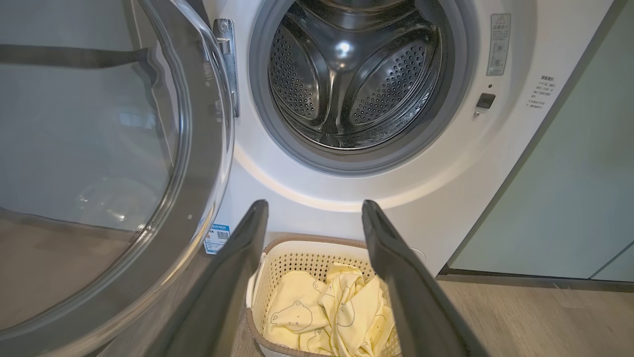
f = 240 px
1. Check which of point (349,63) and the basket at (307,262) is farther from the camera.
the basket at (307,262)
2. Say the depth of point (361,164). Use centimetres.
approximately 44.7 cm
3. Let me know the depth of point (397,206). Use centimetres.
approximately 47.3 cm
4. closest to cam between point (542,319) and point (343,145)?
point (343,145)
